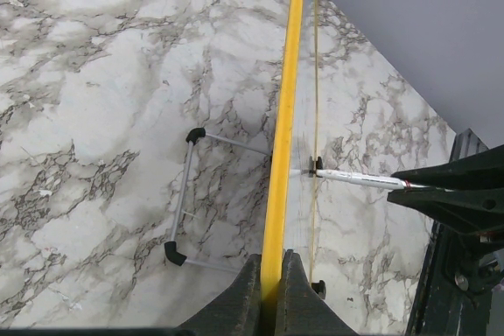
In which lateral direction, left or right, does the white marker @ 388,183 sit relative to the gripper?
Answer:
right
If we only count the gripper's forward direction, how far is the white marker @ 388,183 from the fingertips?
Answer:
142 mm
